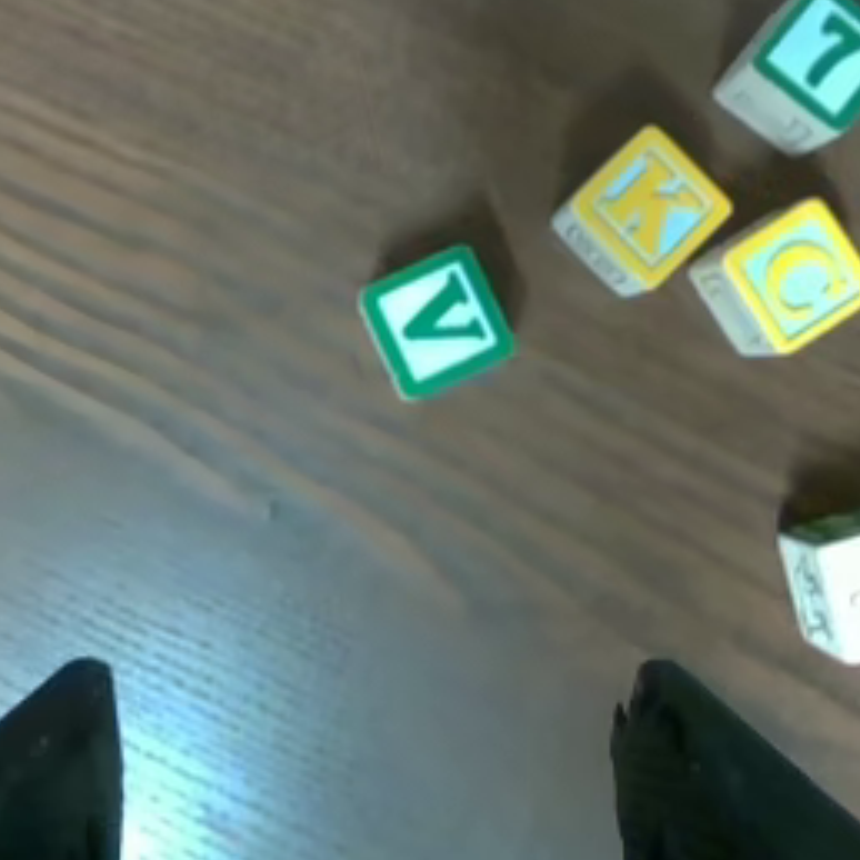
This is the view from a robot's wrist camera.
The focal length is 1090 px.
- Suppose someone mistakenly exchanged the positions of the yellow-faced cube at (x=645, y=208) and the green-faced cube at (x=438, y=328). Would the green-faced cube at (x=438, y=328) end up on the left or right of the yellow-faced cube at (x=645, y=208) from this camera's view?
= right
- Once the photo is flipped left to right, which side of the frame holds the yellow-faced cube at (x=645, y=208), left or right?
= left
